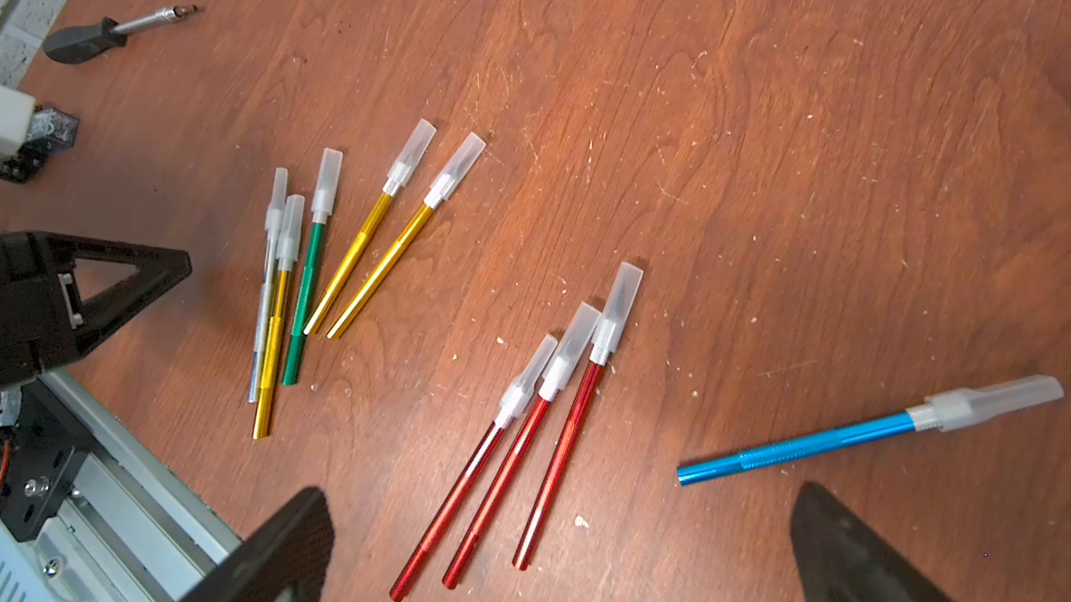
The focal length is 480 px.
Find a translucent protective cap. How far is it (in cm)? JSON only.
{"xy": [626, 281], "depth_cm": 23.9}
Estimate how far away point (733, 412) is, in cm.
21.4
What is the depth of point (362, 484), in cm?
25.9
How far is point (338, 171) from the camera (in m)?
0.318
